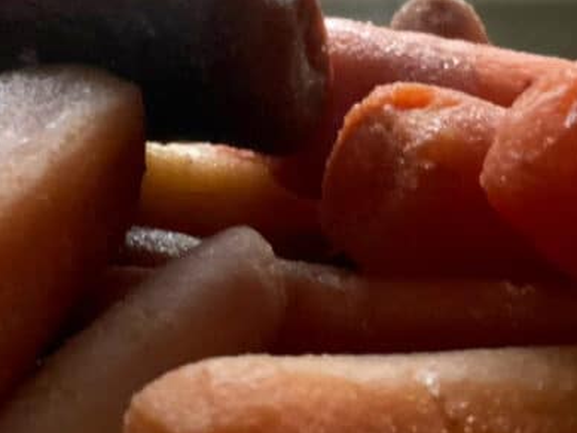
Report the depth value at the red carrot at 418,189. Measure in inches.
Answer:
Approx. 10.8 in.
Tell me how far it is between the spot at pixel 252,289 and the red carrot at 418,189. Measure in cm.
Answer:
Approx. 2.1 cm.
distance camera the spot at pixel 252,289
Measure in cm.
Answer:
Approx. 26.6 cm.
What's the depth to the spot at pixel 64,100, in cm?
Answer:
Approx. 27.7 cm.
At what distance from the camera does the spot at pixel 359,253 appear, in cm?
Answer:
Approx. 28.3 cm.
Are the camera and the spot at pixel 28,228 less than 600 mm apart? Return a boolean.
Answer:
True
